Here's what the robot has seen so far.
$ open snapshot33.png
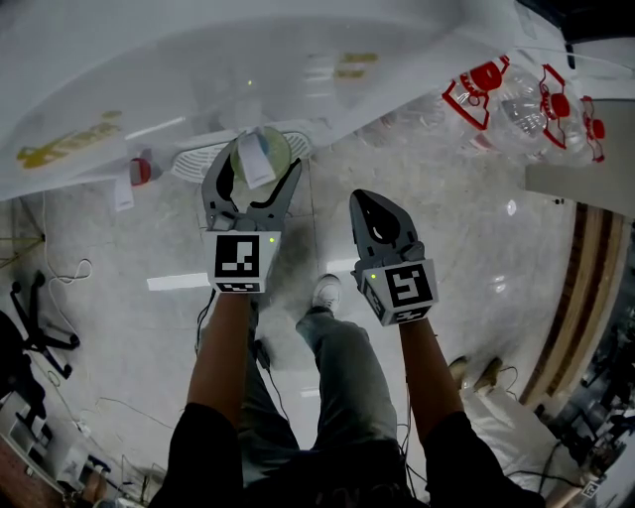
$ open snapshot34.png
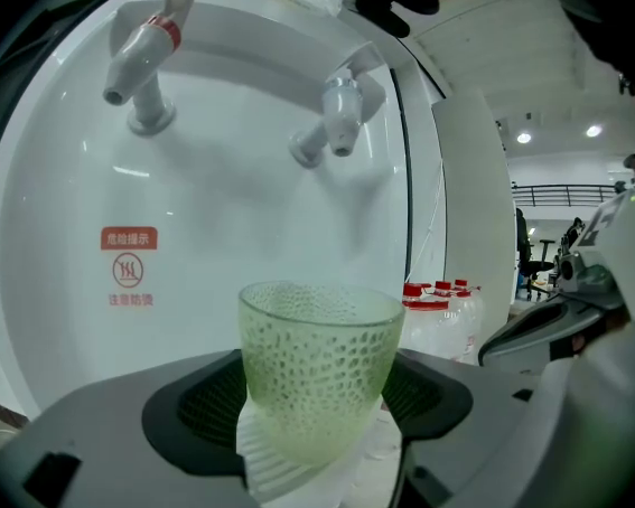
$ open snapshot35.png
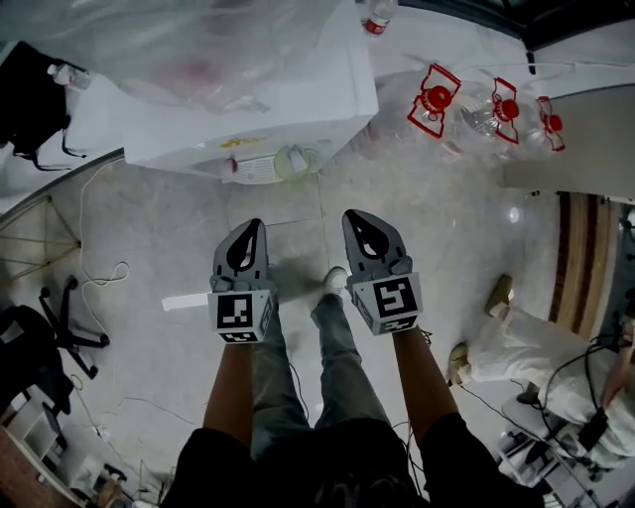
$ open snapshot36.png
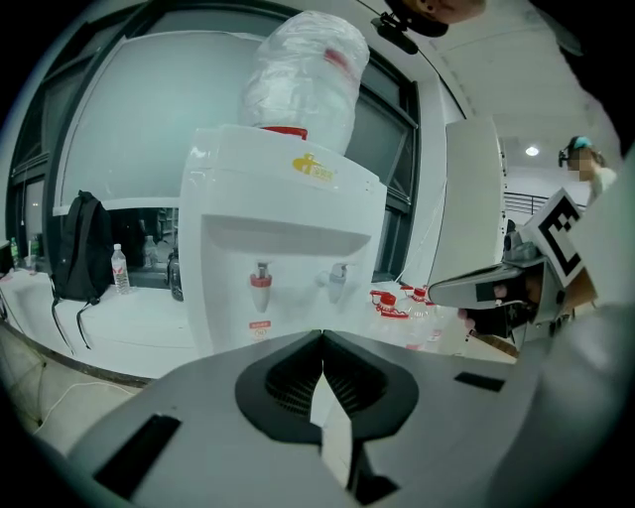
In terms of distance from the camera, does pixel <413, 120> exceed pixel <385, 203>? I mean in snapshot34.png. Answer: yep
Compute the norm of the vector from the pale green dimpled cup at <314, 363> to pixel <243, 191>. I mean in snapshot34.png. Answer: 10.6cm
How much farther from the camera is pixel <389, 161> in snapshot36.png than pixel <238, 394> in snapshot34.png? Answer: 107.0cm
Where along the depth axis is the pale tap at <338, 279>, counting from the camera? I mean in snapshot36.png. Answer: 20.8cm
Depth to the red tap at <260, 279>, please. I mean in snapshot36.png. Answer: 15.7cm
